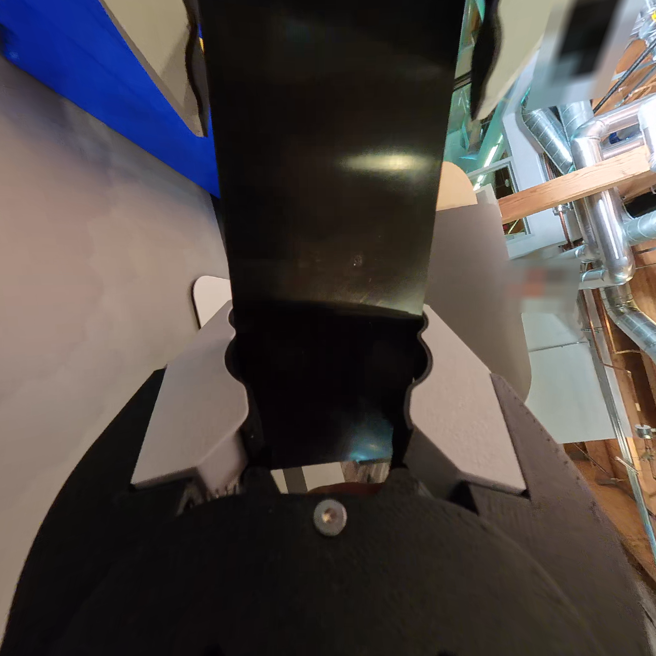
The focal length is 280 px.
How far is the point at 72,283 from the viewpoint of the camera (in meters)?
0.193

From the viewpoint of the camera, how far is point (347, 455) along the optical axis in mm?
122

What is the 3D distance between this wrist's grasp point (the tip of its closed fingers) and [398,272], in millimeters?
56

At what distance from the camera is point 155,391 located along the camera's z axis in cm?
7.9

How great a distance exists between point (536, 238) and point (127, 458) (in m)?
4.273

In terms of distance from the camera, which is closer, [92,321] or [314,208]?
[314,208]

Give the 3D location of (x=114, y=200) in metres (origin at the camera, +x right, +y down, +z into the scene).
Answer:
(-0.185, -0.111, 0.239)

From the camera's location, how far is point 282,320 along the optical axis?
10.4 centimetres

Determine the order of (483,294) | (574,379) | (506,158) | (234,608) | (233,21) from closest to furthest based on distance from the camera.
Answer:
(234,608) < (233,21) < (483,294) < (506,158) < (574,379)

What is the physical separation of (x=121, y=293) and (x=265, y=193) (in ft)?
0.658

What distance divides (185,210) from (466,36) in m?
6.707

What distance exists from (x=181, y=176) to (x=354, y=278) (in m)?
0.333

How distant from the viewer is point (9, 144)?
0.181m

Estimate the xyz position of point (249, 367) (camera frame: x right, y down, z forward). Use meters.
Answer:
(-0.030, 0.015, 0.108)

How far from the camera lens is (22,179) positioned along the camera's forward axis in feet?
0.597

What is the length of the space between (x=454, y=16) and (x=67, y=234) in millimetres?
255

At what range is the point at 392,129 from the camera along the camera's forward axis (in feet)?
0.285

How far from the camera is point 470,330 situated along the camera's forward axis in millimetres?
350

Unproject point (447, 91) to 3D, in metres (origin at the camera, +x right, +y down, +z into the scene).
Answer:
(0.037, -0.072, 0.084)

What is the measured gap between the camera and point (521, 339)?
454 millimetres

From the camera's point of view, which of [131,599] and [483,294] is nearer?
[131,599]

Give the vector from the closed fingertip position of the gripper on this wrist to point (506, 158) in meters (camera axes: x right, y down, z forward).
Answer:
(2.283, -2.163, 3.374)

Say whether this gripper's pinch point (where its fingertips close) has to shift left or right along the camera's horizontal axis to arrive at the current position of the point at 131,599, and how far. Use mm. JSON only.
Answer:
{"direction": "left", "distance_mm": 29}

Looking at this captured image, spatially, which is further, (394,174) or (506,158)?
(506,158)

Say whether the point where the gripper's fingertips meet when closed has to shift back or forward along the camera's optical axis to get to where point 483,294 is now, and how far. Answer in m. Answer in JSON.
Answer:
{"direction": "forward", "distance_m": 0.219}

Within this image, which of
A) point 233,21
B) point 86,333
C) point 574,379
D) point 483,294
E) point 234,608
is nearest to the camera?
point 234,608
